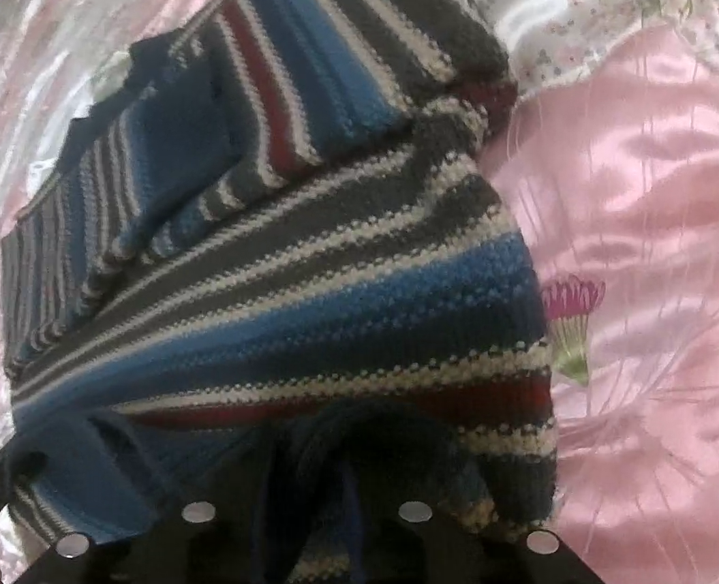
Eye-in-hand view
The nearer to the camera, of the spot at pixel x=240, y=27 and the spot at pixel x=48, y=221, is the spot at pixel x=240, y=27.
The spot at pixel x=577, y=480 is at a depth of 10.0 cm.
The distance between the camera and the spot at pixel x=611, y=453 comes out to 9.6 cm.
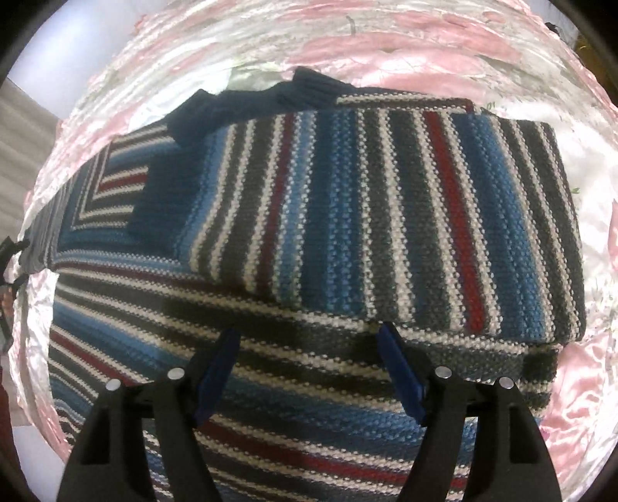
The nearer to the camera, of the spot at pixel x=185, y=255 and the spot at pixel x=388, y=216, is the spot at pixel x=388, y=216.
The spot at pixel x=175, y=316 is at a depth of 15.0 cm.
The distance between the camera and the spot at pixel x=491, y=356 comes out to 9.7 cm.
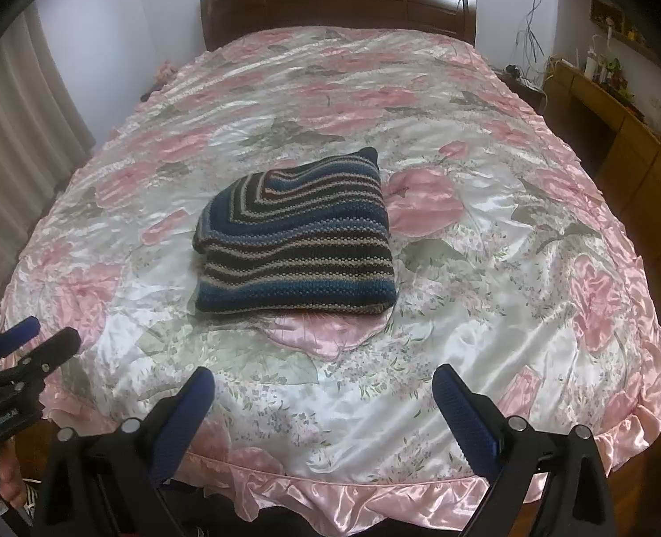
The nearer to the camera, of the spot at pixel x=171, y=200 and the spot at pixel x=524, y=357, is the spot at pixel x=524, y=357.
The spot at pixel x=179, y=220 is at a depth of 45.3 cm.
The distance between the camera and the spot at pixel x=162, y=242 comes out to 41.7 cm.
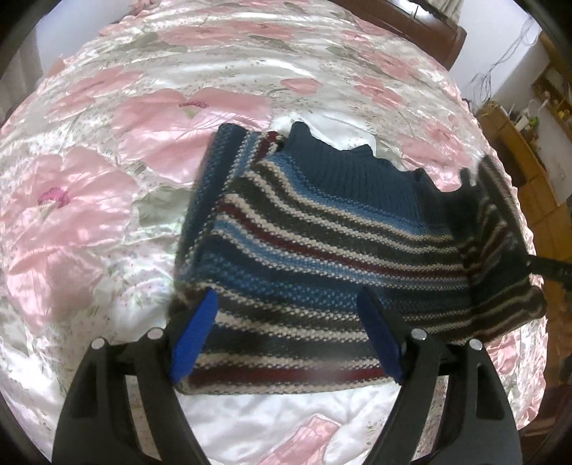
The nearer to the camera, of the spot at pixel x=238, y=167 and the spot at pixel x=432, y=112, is the spot at pixel x=238, y=167.
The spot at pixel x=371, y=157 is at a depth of 28.8 cm.
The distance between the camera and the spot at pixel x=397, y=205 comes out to 24.3 cm.
